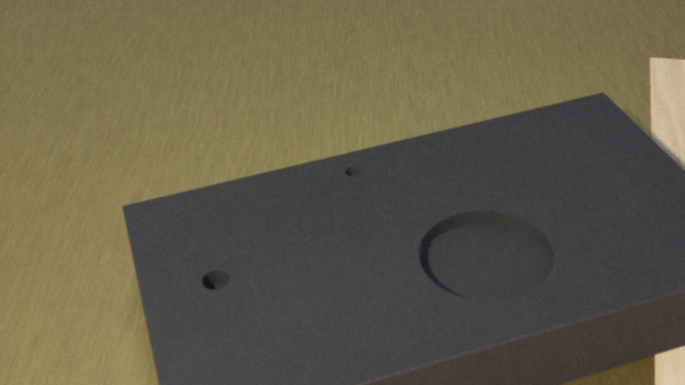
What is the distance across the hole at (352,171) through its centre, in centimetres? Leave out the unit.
0.5
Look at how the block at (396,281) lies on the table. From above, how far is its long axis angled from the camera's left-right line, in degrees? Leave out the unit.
18
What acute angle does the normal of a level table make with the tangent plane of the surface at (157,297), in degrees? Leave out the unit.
90
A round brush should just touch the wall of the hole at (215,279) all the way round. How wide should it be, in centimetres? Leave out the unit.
0.8
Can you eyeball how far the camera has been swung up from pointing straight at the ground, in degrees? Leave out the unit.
52
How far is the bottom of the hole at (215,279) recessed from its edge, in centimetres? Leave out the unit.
0.6
